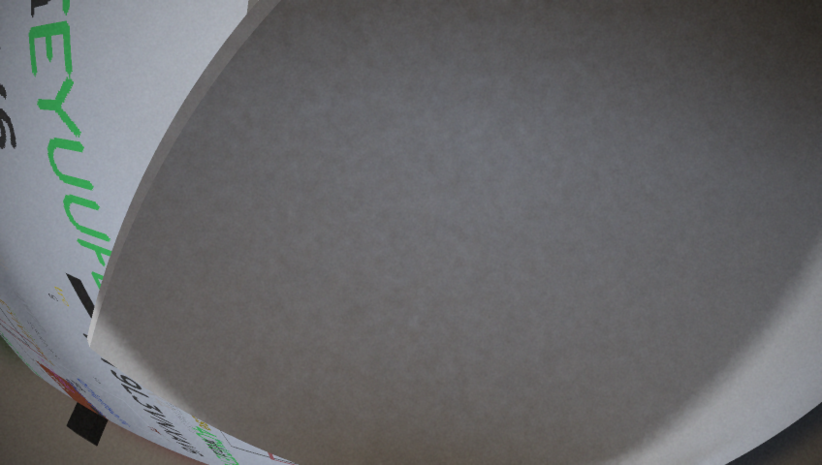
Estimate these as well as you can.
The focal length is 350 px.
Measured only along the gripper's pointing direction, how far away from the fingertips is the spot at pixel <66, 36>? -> roughly 0.8 cm
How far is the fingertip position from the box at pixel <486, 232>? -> roughly 10.2 cm
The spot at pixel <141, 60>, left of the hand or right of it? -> left
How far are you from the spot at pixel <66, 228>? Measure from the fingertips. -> roughly 14.9 cm
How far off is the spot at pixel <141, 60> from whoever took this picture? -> roughly 5.6 cm
